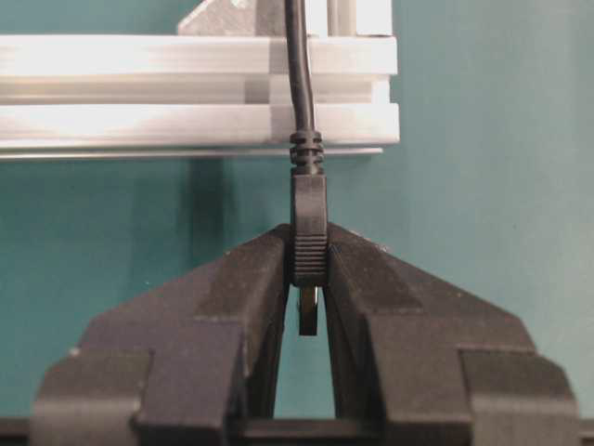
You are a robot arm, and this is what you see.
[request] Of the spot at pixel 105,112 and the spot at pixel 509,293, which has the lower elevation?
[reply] The spot at pixel 509,293.
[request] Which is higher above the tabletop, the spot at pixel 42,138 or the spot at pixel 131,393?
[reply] The spot at pixel 131,393.
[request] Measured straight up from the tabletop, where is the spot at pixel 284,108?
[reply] About 0.026 metres.
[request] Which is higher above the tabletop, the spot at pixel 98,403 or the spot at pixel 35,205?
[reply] The spot at pixel 98,403.
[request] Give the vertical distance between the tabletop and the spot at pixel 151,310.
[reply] About 0.109 metres.
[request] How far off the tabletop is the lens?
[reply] About 0.183 metres.
